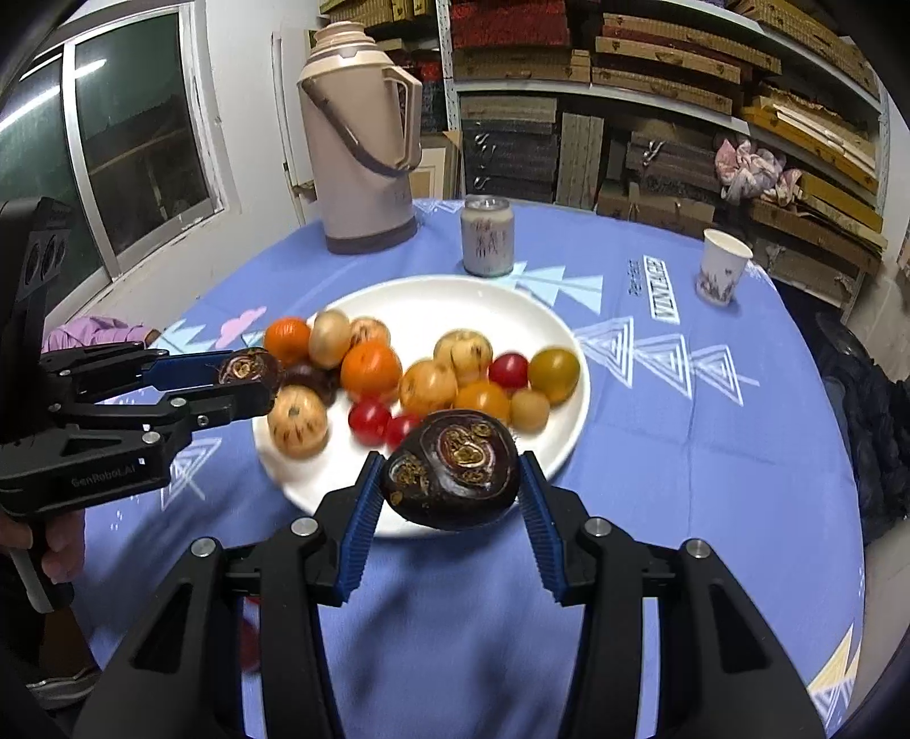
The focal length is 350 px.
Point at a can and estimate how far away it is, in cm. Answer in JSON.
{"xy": [488, 236], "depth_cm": 38.0}
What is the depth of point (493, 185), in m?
1.303
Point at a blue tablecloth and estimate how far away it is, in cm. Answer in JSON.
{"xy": [683, 432], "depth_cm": 22.9}
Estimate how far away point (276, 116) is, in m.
1.072
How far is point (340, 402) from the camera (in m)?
0.274
